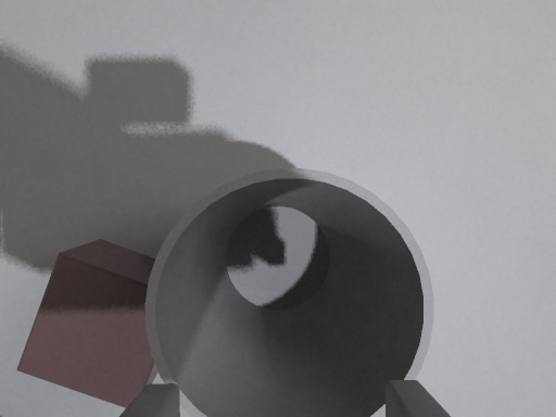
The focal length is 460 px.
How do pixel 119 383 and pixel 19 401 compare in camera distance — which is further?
pixel 19 401

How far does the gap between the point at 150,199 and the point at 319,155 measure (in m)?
0.091

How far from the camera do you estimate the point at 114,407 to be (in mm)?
246

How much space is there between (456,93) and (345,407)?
0.172 m

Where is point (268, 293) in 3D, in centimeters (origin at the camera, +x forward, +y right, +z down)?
(24.2, -0.5, 4.4)

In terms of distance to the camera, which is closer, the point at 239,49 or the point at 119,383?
the point at 119,383

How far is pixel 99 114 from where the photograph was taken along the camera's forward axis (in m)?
0.238

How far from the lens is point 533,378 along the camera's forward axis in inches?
9.99

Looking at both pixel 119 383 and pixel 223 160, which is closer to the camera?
pixel 119 383

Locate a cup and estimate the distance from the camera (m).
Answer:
(289, 300), 0.243 m

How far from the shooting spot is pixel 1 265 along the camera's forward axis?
0.240m

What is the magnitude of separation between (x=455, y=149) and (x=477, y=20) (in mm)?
68

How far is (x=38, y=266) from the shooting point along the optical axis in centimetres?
24.1

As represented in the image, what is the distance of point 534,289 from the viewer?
0.825ft

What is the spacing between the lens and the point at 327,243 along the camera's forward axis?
0.242 meters

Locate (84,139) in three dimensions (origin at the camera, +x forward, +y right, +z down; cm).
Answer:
(23.9, -10.0, -3.5)

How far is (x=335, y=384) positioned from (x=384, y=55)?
0.166m

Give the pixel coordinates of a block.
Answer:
(93, 324)

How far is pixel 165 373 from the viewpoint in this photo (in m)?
0.137
